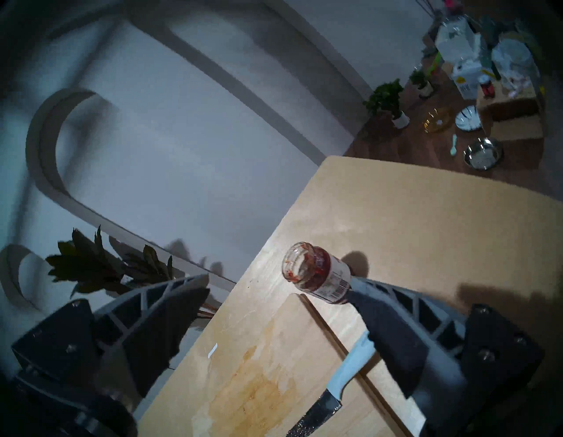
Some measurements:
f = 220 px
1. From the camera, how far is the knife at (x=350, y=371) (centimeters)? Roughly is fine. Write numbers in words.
nineteen centimetres
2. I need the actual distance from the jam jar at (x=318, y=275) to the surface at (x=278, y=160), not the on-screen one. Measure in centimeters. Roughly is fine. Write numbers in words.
one hundred forty-six centimetres
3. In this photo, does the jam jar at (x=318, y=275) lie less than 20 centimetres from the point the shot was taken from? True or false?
false
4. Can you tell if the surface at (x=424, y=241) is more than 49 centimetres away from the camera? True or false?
false
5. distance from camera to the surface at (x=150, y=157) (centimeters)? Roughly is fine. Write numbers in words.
one hundred fifty centimetres
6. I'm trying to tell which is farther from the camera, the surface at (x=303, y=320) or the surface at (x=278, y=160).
the surface at (x=278, y=160)
